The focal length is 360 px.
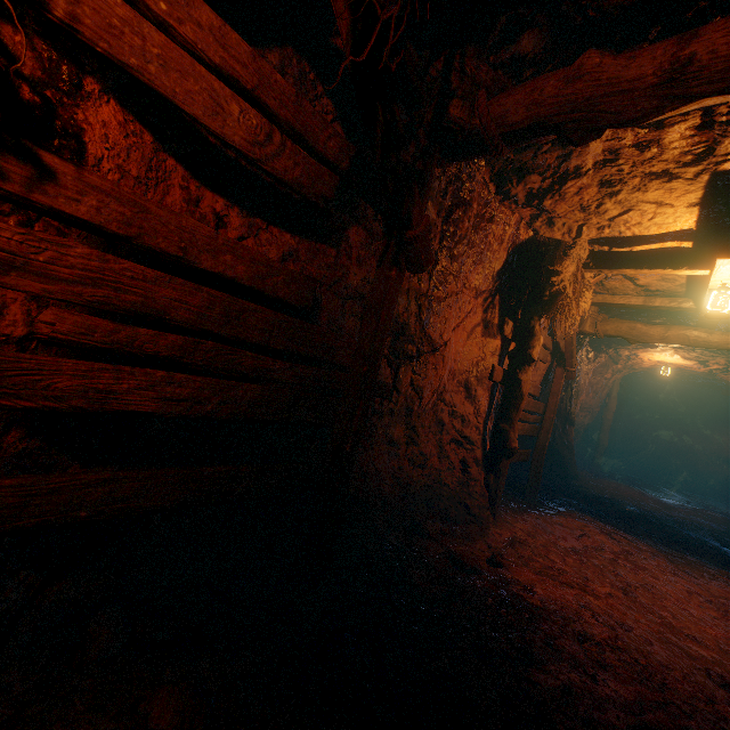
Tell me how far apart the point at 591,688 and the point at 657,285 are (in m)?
6.44

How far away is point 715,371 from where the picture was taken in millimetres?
11508

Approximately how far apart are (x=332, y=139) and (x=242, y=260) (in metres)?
1.07

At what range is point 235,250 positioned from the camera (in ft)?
6.75

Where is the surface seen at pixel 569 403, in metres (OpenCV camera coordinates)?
(5.98, 1.12, 10.66)

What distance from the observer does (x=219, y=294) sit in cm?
205

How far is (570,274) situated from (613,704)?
15.7ft

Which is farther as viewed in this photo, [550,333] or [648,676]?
[550,333]

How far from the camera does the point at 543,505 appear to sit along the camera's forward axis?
7.59 metres

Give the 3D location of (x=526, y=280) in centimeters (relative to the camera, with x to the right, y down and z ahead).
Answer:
(256, -135, 579)

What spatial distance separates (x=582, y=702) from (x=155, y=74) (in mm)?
4036

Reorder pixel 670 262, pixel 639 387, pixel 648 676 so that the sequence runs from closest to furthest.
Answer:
pixel 648 676
pixel 670 262
pixel 639 387

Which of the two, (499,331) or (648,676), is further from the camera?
(499,331)

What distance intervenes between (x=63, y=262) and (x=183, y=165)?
3.05 feet

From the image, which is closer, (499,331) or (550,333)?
(499,331)

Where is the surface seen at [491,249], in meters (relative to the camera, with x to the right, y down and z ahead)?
(1.75, -1.61, 5.07)

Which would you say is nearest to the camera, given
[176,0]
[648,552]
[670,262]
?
[176,0]

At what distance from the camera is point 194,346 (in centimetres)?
200

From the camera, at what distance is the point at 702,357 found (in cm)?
1048

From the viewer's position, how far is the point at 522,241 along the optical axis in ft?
18.0

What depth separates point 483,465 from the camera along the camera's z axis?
219 inches

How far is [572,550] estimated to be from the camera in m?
5.48

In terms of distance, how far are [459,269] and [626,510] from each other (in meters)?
7.80
